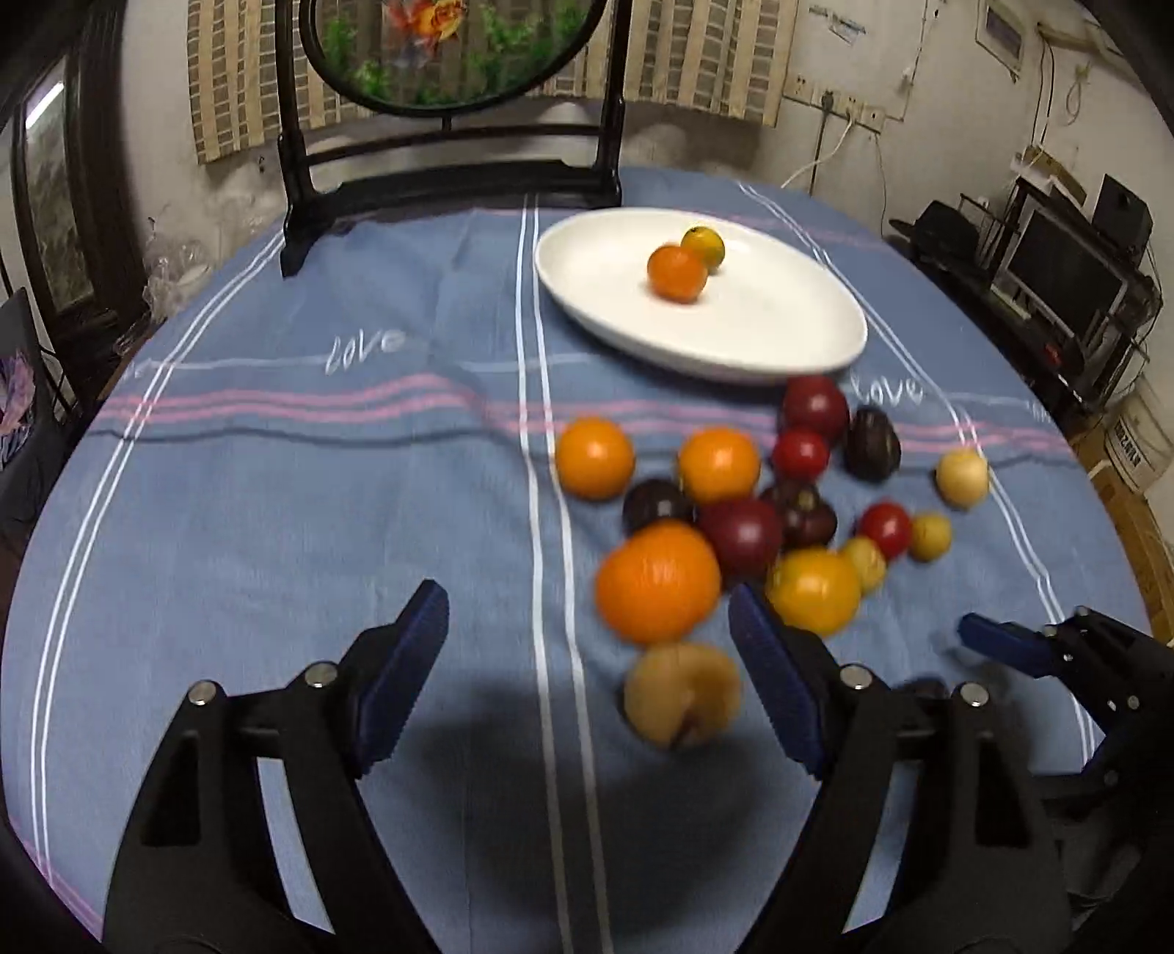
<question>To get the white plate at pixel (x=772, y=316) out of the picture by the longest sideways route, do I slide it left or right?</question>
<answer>Left.</answer>
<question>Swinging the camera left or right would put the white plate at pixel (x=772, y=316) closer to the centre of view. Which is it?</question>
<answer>Right.</answer>
